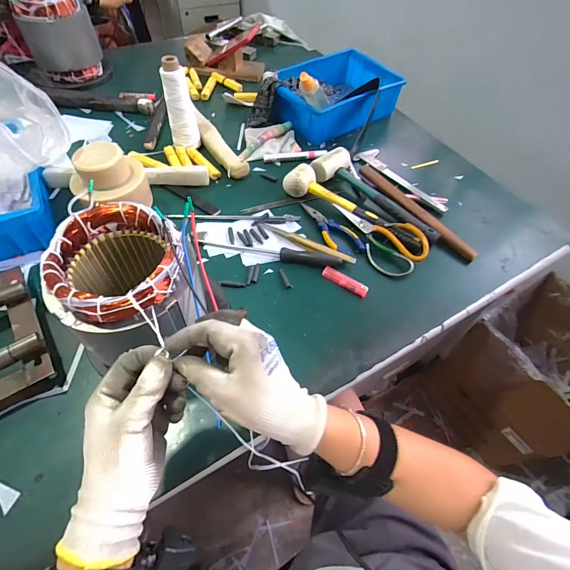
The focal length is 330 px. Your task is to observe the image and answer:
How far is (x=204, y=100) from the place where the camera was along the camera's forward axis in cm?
87.2

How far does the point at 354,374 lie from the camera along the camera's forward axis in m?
0.470

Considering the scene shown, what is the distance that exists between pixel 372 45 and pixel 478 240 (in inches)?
51.22

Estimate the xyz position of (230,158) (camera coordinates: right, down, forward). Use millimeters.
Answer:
(-111, -259, 686)

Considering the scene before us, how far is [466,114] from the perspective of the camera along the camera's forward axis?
4.260 feet

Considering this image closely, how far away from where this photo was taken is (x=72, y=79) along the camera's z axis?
2.798 ft

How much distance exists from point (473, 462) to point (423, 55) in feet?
5.161

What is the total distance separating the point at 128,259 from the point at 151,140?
425 mm

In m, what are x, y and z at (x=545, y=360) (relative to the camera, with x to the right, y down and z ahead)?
(0.950, 0.274, 1.219)

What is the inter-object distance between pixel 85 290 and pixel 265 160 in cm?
47.1

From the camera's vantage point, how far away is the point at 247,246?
23.16 inches

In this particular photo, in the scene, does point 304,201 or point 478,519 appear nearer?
point 478,519

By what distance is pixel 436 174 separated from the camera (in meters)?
1.017

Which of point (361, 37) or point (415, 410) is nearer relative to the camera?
point (415, 410)

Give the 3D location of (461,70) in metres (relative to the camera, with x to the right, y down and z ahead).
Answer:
(0.656, -0.798, 1.242)

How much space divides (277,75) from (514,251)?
648mm

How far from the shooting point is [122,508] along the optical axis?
0.822ft

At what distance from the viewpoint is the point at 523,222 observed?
715 millimetres

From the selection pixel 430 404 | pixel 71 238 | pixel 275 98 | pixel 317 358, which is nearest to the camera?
pixel 71 238

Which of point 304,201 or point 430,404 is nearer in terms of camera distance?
point 304,201

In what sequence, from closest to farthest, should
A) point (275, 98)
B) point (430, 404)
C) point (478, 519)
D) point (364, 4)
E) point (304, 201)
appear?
point (478, 519) < point (304, 201) < point (275, 98) < point (430, 404) < point (364, 4)

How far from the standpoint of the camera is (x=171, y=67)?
2.050 ft

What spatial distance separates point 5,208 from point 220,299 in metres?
0.362
